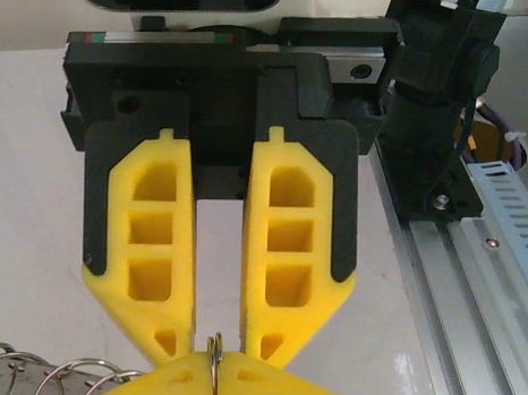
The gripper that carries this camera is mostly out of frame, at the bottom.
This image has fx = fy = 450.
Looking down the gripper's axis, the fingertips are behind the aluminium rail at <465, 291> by 0.203 m.
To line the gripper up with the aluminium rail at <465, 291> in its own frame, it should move 0.187 m to the right and 0.125 m down.
